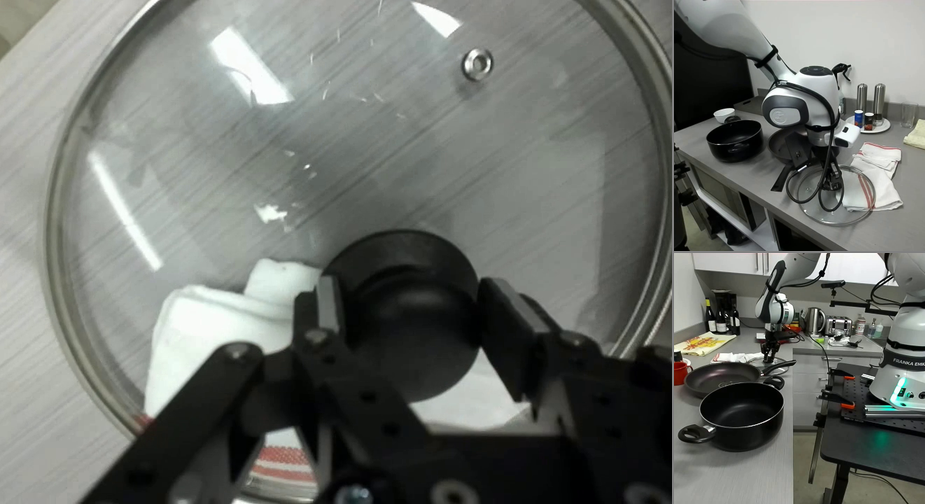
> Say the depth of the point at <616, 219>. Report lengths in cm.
Roughly 21.4cm from the viewpoint.
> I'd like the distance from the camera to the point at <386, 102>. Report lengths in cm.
The depth is 18.5cm.
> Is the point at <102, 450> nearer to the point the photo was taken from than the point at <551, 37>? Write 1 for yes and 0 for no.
0
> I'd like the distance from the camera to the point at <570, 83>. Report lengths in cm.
Roughly 18.8cm.
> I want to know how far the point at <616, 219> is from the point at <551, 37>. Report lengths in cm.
Approximately 7.9cm.
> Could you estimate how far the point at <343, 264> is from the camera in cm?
Approximately 17.5cm.
